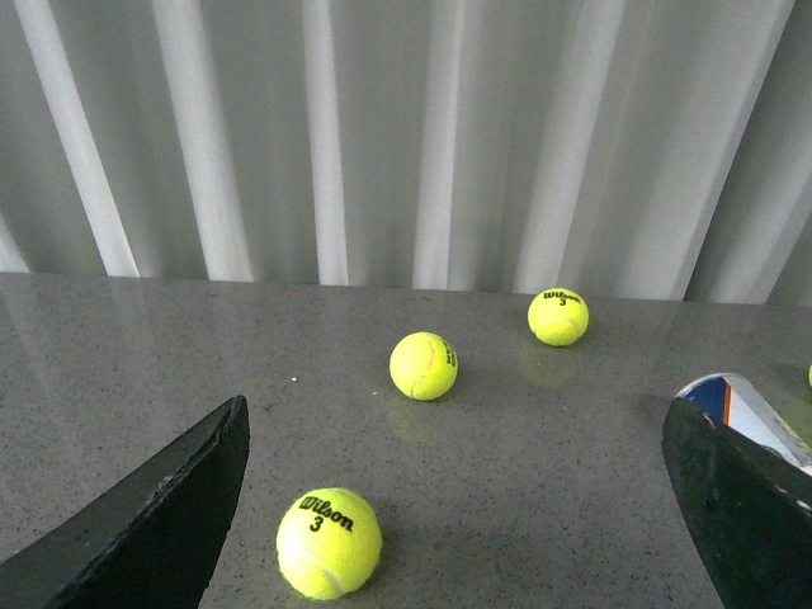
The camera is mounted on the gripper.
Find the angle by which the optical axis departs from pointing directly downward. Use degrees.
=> 60
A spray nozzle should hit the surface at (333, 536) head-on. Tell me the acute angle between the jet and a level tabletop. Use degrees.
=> 56
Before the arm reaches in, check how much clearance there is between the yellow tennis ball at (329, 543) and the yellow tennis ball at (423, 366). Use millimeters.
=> 155
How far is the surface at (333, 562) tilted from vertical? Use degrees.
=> 35
